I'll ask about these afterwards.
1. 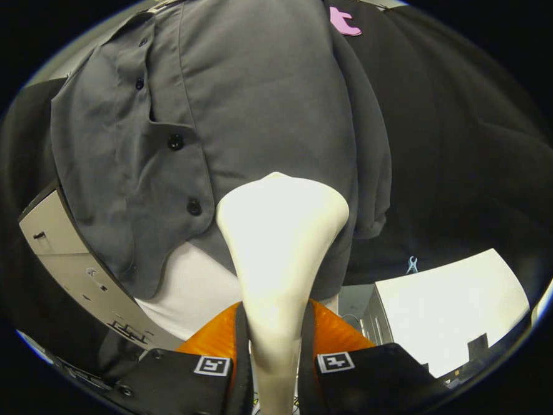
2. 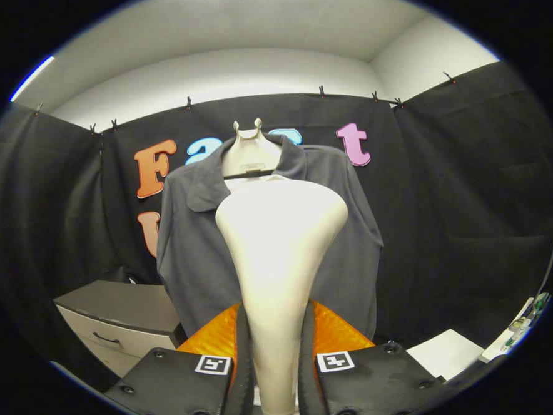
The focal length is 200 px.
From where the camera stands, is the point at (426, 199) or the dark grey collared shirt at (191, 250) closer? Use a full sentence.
Between the point at (426, 199) and the dark grey collared shirt at (191, 250), the lens is nearest to the dark grey collared shirt at (191, 250).
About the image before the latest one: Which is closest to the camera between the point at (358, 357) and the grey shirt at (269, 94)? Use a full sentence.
Between the point at (358, 357) and the grey shirt at (269, 94), the one that comes first in depth is the point at (358, 357).
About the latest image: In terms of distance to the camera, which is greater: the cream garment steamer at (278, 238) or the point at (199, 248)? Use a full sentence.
Seen from the camera, of the cream garment steamer at (278, 238) and the point at (199, 248) the further one is the point at (199, 248).
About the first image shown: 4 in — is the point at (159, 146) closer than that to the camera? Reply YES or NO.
NO.
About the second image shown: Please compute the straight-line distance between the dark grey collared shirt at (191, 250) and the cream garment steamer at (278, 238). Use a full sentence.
From the dark grey collared shirt at (191, 250) to the cream garment steamer at (278, 238) it is 12.0 in.
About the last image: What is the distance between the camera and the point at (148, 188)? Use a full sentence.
In camera coordinates, the point at (148, 188) has a depth of 42.5 in.
